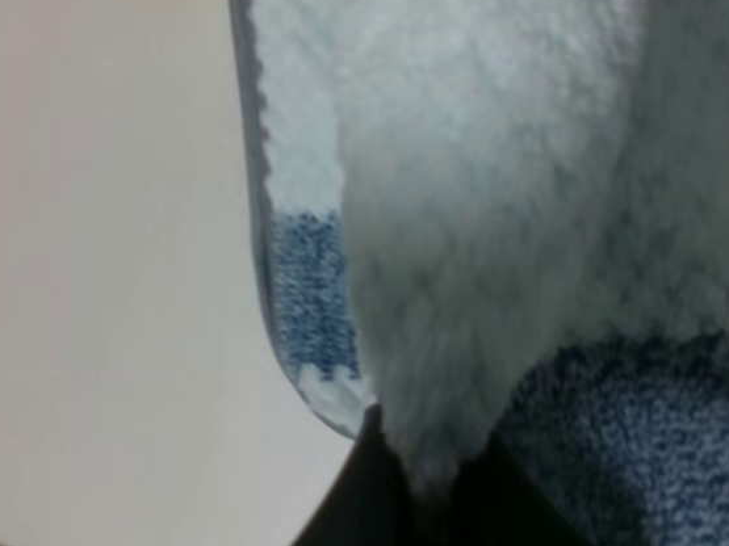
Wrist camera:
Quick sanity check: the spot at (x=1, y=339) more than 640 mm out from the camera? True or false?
false
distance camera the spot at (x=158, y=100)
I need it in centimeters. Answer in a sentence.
The range from the camera to the spot at (x=158, y=100) is 22.7 cm.
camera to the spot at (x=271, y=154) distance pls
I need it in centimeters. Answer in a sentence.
Along the camera's viewing axis, the spot at (x=271, y=154) is 21.4 cm out.
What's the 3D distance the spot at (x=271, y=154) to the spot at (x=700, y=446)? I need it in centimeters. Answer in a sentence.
Measured in 3D, the distance from the spot at (x=271, y=154) to the spot at (x=700, y=446) is 12.7 cm.
